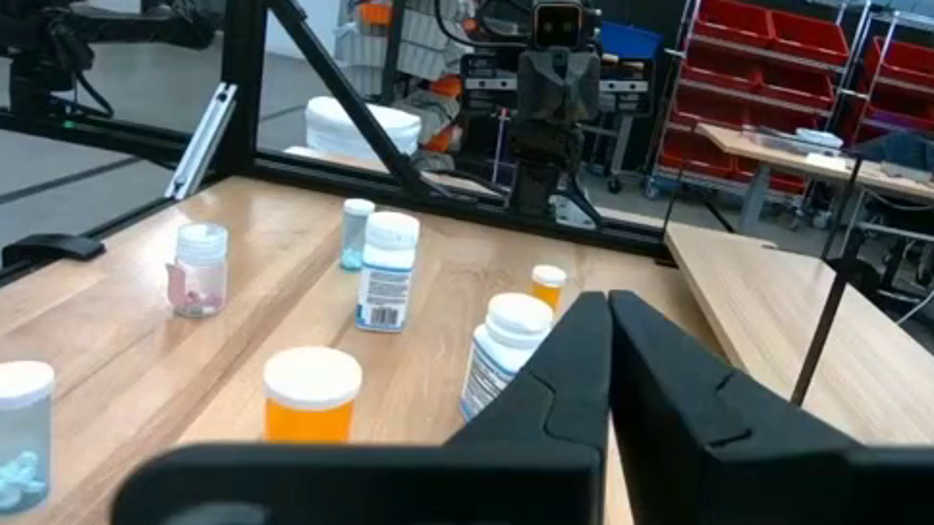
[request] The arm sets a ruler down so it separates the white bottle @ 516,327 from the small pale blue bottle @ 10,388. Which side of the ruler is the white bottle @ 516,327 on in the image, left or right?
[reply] right
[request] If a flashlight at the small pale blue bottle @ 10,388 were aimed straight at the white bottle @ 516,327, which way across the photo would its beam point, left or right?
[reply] right
